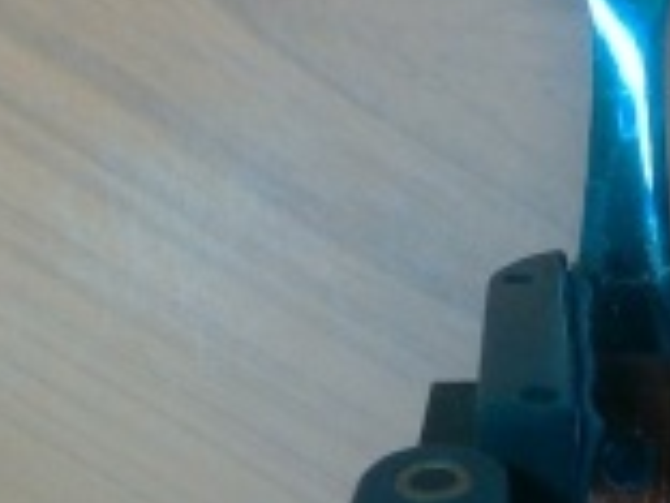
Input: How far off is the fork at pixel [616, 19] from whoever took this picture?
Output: 0.088 meters
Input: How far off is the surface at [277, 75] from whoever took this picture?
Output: 0.136 meters
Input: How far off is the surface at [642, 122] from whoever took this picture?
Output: 0.094 meters
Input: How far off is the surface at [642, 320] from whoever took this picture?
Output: 0.090 meters
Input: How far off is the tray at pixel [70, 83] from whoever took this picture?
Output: 0.152 meters
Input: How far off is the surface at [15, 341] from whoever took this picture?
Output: 0.165 meters
